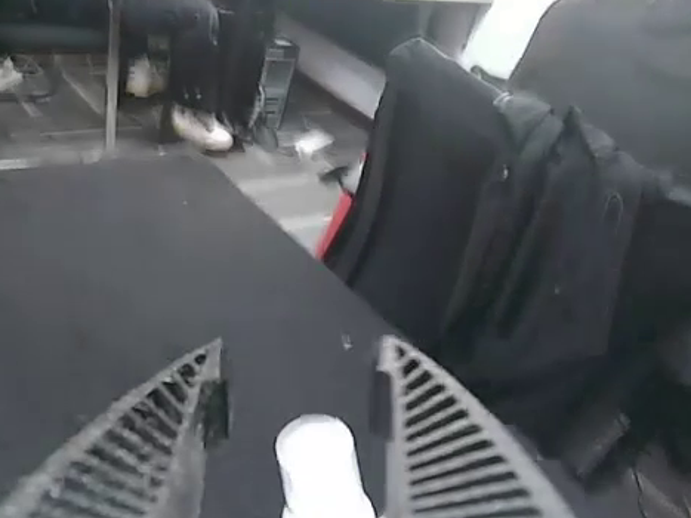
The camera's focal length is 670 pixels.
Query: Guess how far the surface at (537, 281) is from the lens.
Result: approx. 705 millimetres
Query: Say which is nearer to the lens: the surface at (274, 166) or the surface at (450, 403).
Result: the surface at (450, 403)
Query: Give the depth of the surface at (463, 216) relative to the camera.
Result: approx. 736 millimetres
